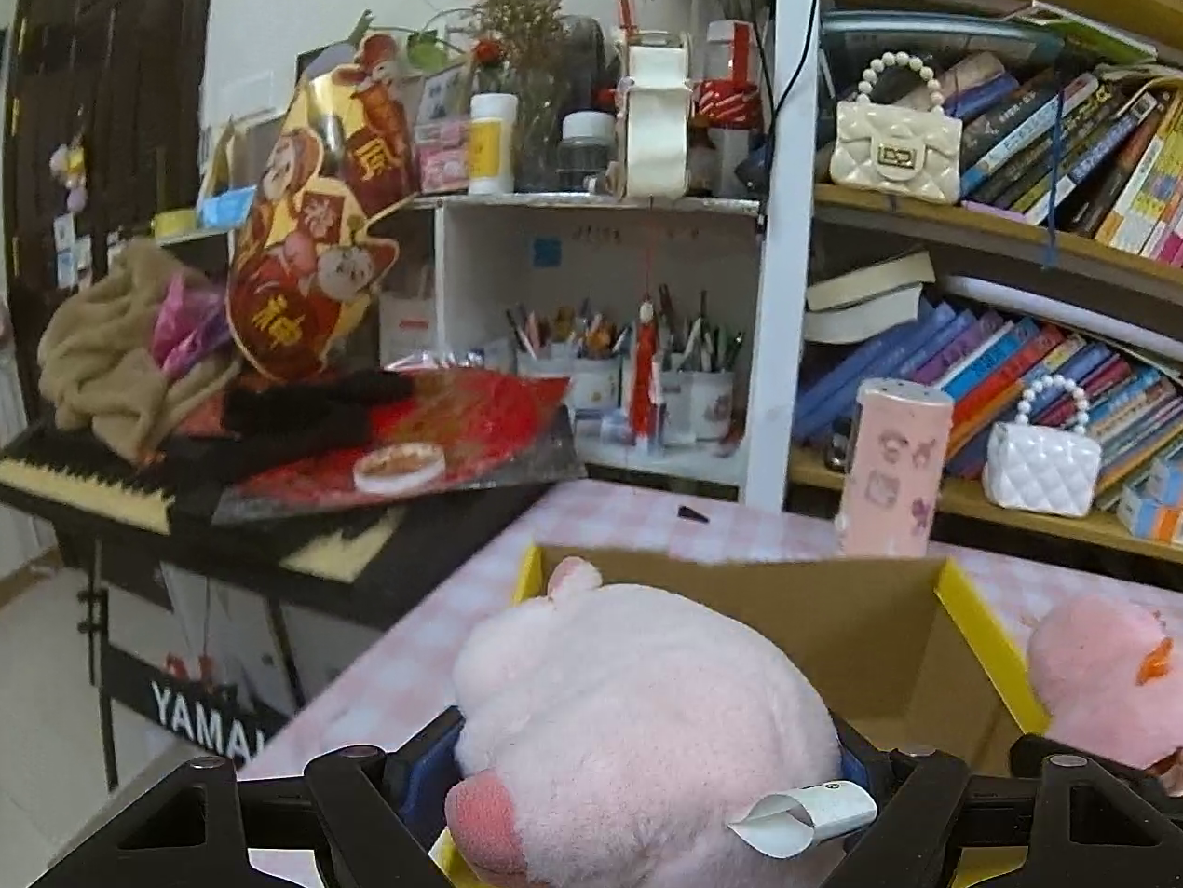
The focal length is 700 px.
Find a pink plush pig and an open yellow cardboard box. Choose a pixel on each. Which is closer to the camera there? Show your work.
Pink plush pig: at (637, 734), depth ≈ 9.6 cm
Open yellow cardboard box: at (962, 601), depth ≈ 33.9 cm
Compare the depths: 9.6 < 33.9
Closer to the camera: pink plush pig
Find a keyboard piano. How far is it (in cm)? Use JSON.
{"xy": [125, 484], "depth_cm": 65.1}
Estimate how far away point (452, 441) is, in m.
0.653
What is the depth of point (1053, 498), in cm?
61.8
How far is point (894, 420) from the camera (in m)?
0.519
